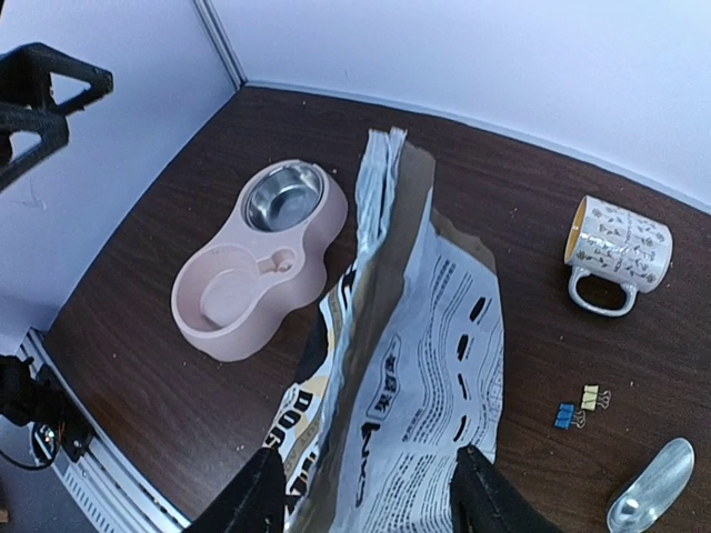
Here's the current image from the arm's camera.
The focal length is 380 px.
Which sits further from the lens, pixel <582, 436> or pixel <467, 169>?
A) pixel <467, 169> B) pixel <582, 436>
A) pixel <467, 169>
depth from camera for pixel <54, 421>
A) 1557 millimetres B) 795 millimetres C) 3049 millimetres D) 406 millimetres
D) 406 millimetres
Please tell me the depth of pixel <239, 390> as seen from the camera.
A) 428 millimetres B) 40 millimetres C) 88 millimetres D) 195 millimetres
A) 428 millimetres
